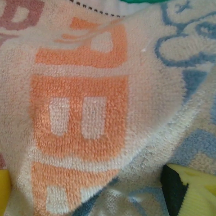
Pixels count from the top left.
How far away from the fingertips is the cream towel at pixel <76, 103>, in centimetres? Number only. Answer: 4.0
